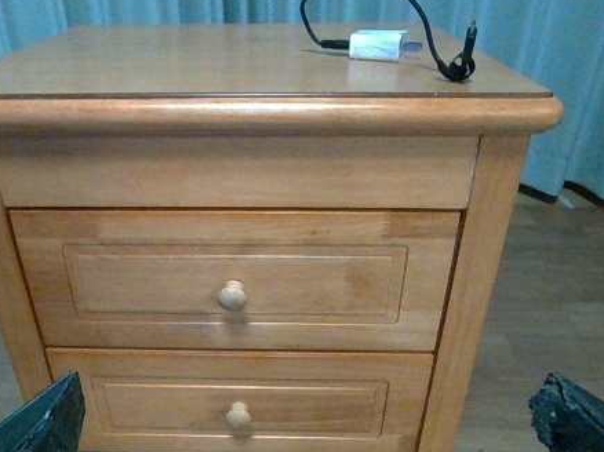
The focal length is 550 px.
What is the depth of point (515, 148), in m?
0.397
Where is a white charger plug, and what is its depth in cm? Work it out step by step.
Pixel: (379, 46)
Endpoints: (350, 42), (402, 46)
Size in the image = √((402 − 350)² + (46 − 42)²) = 52 px
True size ≈ 4.5 cm
Depth = focal length × true size / size in the image = 550 × 4.5 / 52 = 47.6 cm
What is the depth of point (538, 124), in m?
0.379
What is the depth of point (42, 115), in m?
0.391
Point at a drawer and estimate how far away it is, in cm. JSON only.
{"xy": [235, 279], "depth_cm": 47.1}
